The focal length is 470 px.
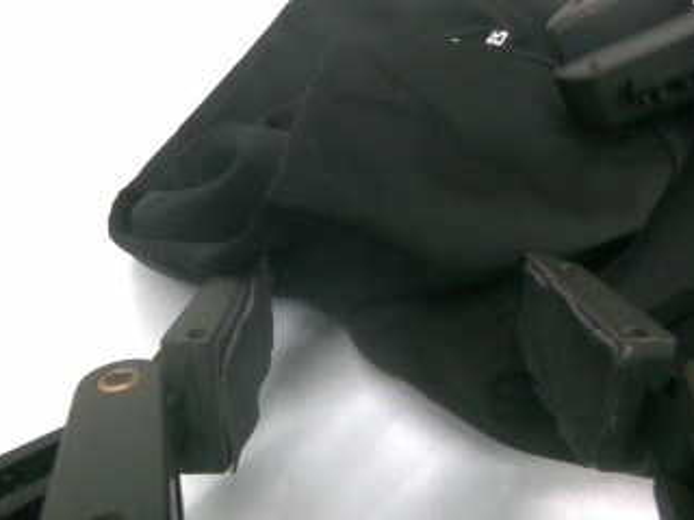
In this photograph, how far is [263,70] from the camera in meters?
0.145

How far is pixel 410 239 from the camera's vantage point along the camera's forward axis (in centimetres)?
9.6

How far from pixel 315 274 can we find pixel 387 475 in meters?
0.061

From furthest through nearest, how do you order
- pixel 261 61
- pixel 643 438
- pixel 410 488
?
pixel 261 61
pixel 410 488
pixel 643 438

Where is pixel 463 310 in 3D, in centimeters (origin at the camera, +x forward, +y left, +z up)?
(10.7, -2.7, -1.2)

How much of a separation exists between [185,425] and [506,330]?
0.227 feet

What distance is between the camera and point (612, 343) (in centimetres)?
6.9

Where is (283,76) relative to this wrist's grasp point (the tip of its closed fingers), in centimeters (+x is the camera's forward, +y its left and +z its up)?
(3.0, 3.0, 6.3)

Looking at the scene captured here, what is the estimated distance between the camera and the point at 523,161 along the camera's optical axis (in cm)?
11.1

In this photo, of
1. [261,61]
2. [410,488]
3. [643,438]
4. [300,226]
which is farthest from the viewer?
[261,61]

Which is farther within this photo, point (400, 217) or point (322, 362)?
point (322, 362)

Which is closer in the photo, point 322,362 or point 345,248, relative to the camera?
point 345,248

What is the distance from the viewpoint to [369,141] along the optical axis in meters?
0.096

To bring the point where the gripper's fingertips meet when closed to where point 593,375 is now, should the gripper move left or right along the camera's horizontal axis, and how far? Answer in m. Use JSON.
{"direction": "right", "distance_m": 0.029}

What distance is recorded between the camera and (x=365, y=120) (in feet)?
0.316

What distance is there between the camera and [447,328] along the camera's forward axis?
0.107m

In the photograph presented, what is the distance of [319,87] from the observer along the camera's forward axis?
96 mm

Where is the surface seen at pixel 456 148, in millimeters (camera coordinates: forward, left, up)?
(103, -24, 24)

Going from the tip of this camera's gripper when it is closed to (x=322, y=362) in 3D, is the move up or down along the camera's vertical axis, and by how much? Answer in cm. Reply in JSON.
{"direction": "down", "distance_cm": 2.3}

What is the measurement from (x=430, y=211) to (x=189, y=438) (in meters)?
0.062

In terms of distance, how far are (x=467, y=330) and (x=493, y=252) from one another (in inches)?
0.75

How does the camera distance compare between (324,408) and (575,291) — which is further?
(324,408)

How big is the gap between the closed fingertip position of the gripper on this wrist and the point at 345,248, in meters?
0.022

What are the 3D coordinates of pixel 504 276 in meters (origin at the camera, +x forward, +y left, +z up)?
(0.105, -0.035, -0.004)

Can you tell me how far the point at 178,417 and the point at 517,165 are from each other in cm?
8.9

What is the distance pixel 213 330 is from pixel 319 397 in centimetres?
7.0

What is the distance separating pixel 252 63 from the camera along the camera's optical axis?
0.148 meters
